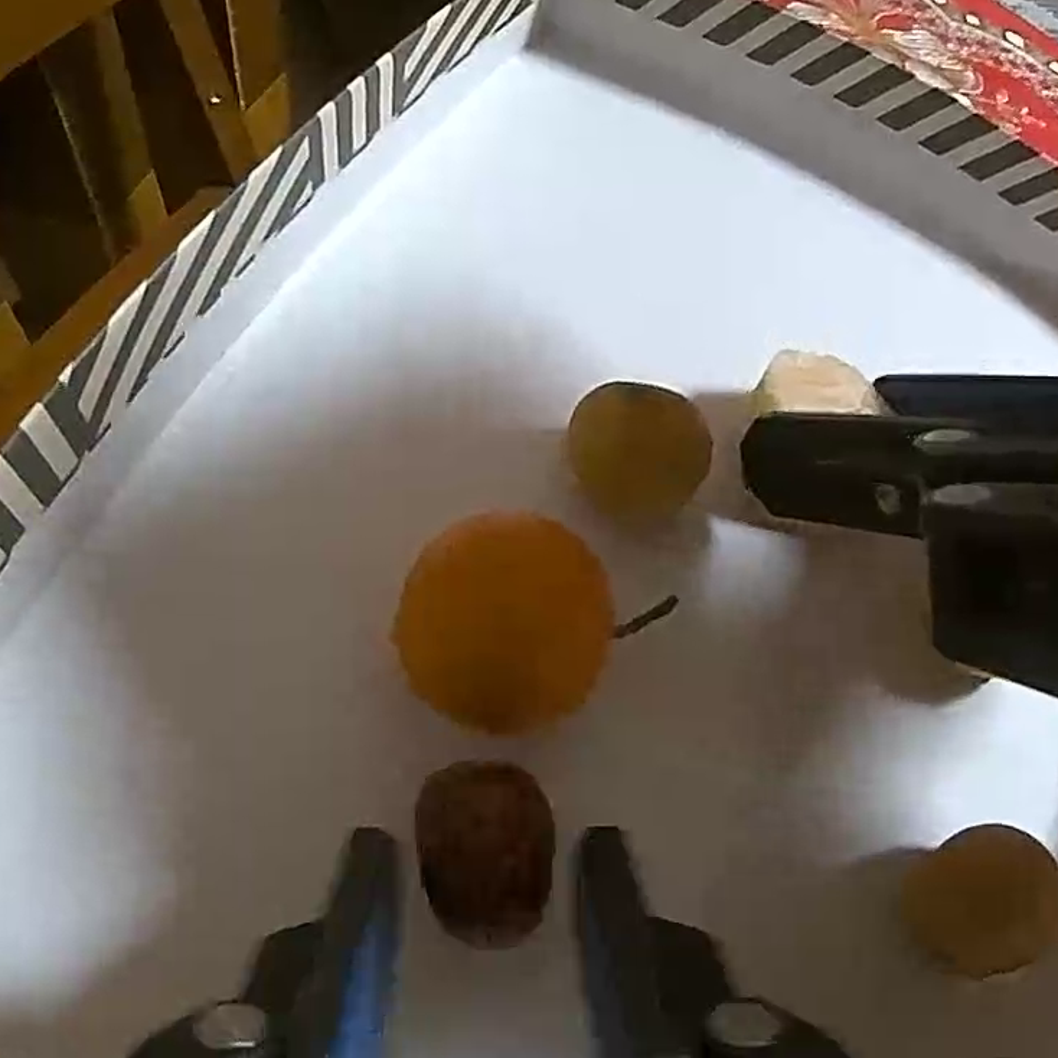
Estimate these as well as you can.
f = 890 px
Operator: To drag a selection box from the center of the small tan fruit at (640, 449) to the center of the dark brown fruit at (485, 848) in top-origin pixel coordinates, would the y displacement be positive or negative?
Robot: positive
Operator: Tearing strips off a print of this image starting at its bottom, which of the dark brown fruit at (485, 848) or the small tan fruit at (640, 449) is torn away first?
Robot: the dark brown fruit
